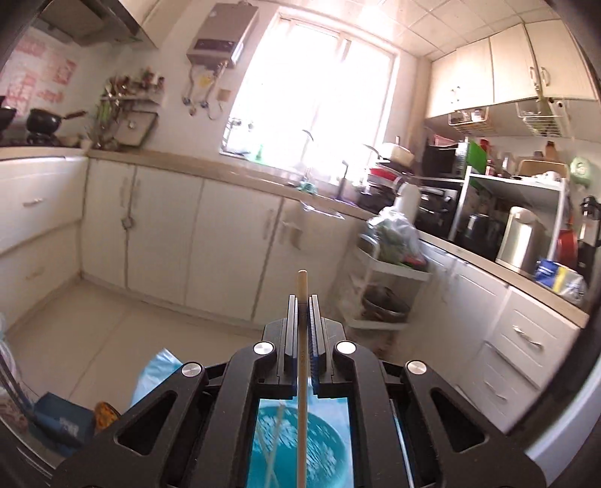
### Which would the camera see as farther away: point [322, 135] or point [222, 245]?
point [322, 135]

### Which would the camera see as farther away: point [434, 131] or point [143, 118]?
point [434, 131]

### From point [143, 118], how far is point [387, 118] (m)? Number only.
1.77

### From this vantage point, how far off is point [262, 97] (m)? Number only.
1.37

